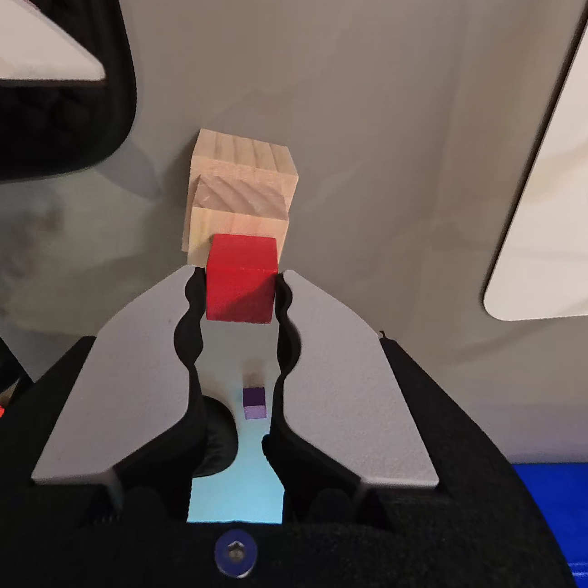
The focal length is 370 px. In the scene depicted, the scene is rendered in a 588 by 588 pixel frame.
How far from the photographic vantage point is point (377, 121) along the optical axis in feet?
0.703

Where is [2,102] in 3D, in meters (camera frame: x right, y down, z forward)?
(-0.144, -0.094, 0.162)

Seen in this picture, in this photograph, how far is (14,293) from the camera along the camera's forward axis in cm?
24.3

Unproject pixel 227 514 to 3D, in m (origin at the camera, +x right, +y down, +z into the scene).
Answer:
(-0.094, 0.301, 0.484)

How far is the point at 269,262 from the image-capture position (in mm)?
129

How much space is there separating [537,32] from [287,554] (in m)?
0.252

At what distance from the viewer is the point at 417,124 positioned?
0.219 metres

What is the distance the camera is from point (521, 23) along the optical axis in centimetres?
19.8

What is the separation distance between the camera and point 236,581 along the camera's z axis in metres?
0.046

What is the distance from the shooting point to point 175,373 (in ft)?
0.258

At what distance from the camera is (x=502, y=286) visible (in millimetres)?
293

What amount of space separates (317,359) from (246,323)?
0.677 ft

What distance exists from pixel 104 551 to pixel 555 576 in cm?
6.2

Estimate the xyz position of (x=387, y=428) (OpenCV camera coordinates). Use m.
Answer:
(0.017, 0.026, 0.074)

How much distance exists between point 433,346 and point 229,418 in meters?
0.194

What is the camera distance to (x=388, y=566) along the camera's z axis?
5.0 cm

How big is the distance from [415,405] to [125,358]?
0.065 m

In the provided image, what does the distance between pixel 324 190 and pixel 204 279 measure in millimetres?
134
